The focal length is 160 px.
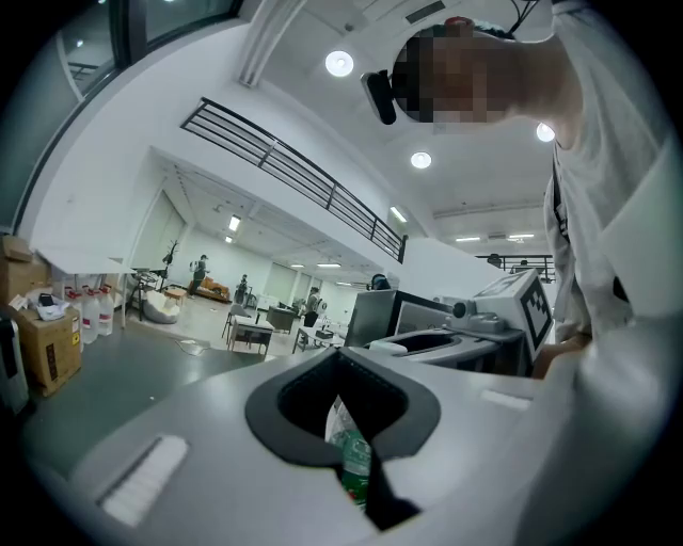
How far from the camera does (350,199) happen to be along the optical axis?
3.774 metres

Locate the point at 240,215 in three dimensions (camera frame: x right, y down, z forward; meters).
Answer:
(-2.272, -1.227, 3.403)

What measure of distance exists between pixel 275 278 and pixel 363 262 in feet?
11.587

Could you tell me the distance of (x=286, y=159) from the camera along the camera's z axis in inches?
105.35

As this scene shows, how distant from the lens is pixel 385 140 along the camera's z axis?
3885 millimetres

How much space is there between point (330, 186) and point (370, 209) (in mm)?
1472

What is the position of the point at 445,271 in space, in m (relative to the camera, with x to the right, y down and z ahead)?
(2.946, 0.114, 3.813)

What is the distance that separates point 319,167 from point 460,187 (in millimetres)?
4841

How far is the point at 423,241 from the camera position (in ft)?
15.250

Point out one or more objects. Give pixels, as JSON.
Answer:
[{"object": "green-labelled bottle", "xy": [354, 467]}]

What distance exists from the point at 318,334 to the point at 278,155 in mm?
3187

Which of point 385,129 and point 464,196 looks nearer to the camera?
point 385,129

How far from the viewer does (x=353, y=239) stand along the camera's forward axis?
11.688 feet

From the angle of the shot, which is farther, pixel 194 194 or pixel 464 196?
pixel 464 196

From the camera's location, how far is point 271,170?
2511 millimetres

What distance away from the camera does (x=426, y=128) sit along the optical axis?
3121mm

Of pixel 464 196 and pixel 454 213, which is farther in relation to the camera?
pixel 454 213

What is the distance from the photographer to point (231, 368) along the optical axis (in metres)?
1.597
